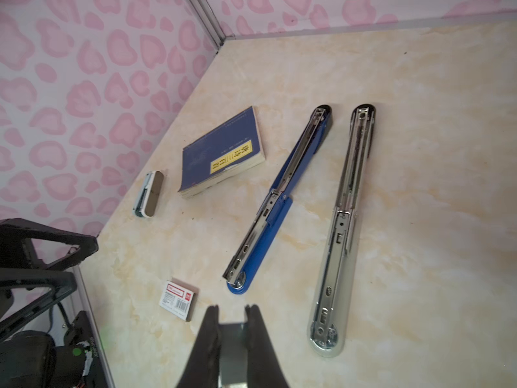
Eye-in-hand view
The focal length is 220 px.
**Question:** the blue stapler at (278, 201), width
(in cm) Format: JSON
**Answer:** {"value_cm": 3.7}

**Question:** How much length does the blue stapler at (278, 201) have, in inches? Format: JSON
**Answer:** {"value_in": 11.3}

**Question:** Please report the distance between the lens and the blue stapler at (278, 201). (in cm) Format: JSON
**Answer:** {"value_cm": 30.6}

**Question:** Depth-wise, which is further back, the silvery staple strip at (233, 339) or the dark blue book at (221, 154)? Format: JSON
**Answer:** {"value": "dark blue book"}

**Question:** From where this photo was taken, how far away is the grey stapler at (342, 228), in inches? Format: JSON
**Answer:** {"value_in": 9.8}

